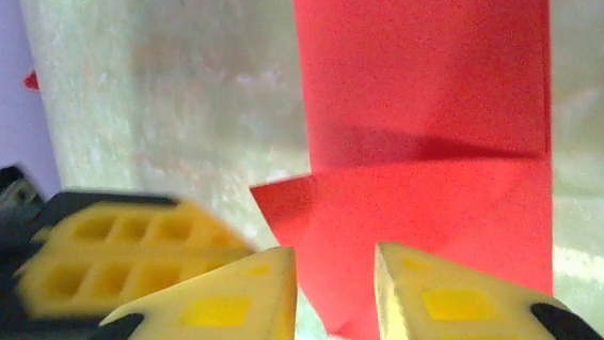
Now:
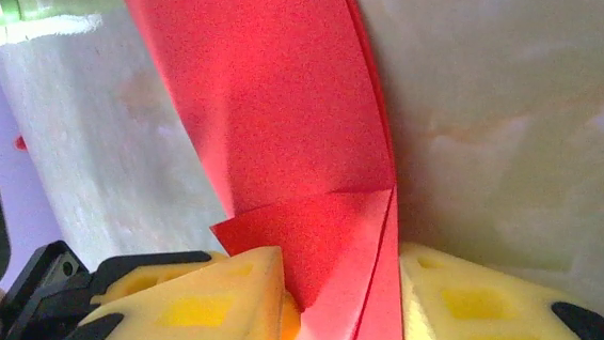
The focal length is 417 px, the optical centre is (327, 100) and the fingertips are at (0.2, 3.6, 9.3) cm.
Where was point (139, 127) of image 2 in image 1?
[212, 75]
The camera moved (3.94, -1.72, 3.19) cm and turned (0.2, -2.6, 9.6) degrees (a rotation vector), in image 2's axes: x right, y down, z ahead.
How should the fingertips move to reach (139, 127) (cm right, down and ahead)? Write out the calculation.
Same point in image 1: (212, 75)
Lens distortion: small
With the camera's turn undone = (212, 75) rotated by (-0.2, 2.6, -9.6) degrees = (230, 94)
Shift in x = 230 − 139 = 91 px
Pixels from centre = 230 − 327 = -97 px
Depth = (focal length × move right − pixels from centre × move ahead) / shift = (417 × 3.94 − (-97) × 3.19) / 91 = (1642.98 − (-309.43)) / 91 = 1952.41 / 91 = 21.5 cm
Right of the camera = (x − centre x) × depth / focal length = (139 − 327) × 21.5 / 417 = -9.7 cm
Down from the camera = (y − centre y) × depth / focal length = (127 − 100) × 21.5 / 417 = 1.4 cm
From the fingertips = (right, down, depth) − fingertips = (-9.7, 1.4, 21.5) − (0.2, 3.6, 9.3) = (-9.9, -2.2, 12.2) cm
Between the fingers? no
